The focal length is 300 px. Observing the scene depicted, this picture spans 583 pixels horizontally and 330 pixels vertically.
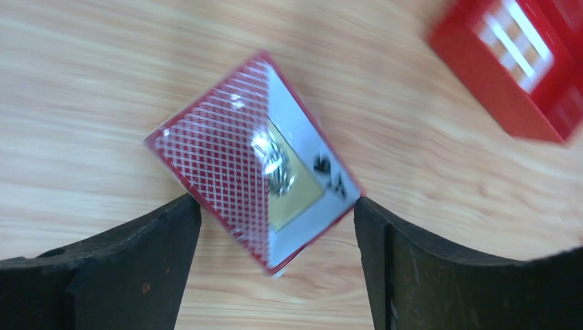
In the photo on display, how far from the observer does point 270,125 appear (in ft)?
0.400

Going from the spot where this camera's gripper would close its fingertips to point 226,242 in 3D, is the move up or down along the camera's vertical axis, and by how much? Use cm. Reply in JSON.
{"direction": "down", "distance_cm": 2.6}

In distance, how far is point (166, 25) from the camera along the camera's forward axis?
131 millimetres

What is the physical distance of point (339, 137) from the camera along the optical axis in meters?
0.165

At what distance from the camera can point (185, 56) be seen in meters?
0.136

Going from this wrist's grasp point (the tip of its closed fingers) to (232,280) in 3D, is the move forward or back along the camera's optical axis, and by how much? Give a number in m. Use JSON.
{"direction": "forward", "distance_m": 0.019}

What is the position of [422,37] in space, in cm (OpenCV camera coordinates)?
(7.5, -7.1, 16.4)

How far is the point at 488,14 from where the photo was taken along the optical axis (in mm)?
155

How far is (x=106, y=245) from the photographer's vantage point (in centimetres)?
8.1

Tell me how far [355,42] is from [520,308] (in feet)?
0.460

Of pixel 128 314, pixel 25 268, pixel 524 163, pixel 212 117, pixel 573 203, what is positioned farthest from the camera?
pixel 573 203

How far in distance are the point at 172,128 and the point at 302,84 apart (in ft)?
0.234

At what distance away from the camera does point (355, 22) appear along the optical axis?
6.01 inches

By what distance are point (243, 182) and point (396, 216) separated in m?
0.060

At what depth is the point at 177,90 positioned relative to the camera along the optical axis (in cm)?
13.9

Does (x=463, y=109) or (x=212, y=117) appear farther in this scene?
(x=463, y=109)

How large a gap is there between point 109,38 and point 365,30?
123 millimetres

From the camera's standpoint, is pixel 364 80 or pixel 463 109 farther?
pixel 463 109

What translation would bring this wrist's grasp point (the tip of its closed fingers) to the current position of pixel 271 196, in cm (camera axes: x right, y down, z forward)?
(-0.1, -0.4, -2.4)

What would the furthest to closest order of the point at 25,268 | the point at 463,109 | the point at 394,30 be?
1. the point at 463,109
2. the point at 394,30
3. the point at 25,268

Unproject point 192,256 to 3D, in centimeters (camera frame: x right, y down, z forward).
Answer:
(-4.3, 4.2, 13.3)

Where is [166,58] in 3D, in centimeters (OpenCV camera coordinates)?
(-5.6, -4.8, 13.4)

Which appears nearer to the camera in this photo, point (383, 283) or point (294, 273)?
point (383, 283)

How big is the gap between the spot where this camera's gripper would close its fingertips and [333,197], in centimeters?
3.0

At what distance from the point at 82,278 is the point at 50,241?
0.102 metres

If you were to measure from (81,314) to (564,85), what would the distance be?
0.260 m

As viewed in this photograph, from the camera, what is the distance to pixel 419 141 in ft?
0.589
